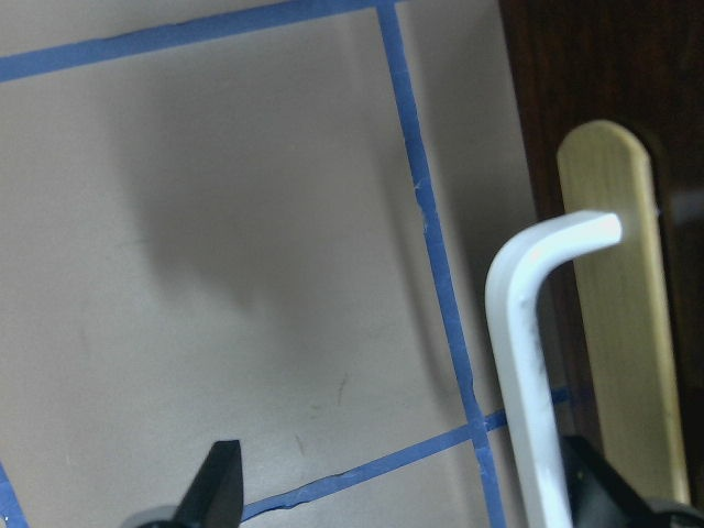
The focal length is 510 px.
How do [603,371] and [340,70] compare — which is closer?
[603,371]

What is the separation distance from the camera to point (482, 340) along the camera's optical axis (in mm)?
291

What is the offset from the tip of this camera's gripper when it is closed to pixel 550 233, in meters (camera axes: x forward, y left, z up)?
(0.009, -0.053, 0.068)

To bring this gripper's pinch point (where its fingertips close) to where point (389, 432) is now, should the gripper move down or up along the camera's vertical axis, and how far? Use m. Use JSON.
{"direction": "down", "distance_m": 0.036}

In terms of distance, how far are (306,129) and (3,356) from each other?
17.7cm

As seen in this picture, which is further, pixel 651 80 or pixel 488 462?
pixel 488 462

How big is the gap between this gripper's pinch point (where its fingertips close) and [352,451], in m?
0.131

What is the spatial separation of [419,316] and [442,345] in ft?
0.075

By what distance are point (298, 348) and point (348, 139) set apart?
0.362ft

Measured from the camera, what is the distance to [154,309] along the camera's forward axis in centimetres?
24.7

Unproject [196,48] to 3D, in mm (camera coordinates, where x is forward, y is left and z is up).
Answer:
(234, 73, 100)

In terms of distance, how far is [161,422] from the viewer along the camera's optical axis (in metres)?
0.256

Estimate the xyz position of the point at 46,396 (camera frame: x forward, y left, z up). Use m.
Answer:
(0.242, 0.146, -0.062)

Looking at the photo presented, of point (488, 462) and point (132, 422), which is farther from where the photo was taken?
point (488, 462)

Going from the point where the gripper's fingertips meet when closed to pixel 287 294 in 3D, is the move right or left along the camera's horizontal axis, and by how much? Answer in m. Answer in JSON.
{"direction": "left", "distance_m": 0.047}

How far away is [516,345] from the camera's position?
170 mm

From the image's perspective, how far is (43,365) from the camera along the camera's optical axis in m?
0.239

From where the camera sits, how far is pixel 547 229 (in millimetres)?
172

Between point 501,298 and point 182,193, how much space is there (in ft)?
0.511

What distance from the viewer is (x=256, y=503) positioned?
0.899 ft

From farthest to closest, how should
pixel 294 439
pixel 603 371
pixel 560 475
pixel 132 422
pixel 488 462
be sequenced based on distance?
pixel 488 462 → pixel 294 439 → pixel 132 422 → pixel 603 371 → pixel 560 475

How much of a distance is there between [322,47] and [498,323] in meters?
0.159

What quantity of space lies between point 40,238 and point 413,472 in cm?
22.8

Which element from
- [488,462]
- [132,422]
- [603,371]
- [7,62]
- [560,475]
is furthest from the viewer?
[488,462]

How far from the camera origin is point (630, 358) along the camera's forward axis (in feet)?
0.586

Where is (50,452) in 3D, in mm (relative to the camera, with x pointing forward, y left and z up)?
(246, 148, -90)

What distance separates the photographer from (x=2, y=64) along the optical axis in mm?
217
